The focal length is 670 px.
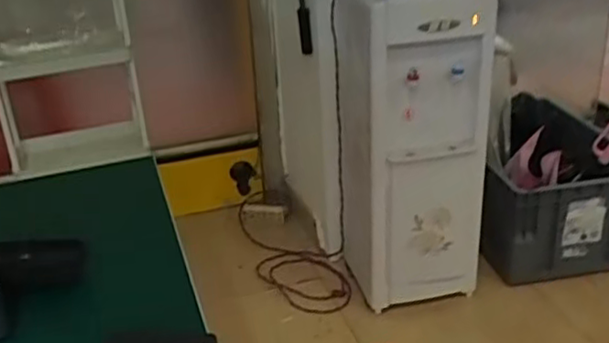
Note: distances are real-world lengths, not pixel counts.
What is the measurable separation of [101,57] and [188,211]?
821 mm

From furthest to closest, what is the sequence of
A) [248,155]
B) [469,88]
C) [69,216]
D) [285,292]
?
1. [248,155]
2. [285,292]
3. [469,88]
4. [69,216]

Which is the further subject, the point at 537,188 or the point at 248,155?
the point at 248,155

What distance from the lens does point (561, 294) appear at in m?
1.980

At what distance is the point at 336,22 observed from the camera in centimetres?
184.7

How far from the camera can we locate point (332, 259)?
7.171 feet

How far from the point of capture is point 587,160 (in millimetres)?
2349

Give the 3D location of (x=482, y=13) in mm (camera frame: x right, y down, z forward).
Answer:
(412, -368, 1569)

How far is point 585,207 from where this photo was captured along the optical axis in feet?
6.299

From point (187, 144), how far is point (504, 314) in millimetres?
1247

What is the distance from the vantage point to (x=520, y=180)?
2062 millimetres

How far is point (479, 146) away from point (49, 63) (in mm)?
1176

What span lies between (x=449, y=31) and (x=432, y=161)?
329 millimetres

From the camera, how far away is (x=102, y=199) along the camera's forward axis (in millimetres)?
926

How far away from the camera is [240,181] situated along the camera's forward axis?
2.579 m

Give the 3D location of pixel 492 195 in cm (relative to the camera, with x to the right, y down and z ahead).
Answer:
(51.1, 6.5, 184.7)

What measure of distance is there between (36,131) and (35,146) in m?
0.112

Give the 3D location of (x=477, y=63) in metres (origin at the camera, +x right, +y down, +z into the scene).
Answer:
(0.407, -0.254, 1.590)

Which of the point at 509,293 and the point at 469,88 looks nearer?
the point at 469,88

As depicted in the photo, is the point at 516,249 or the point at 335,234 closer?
the point at 516,249

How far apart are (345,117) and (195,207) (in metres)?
0.853

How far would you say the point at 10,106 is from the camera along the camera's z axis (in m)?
1.790

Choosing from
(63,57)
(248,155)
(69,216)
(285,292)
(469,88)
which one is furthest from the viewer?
(248,155)
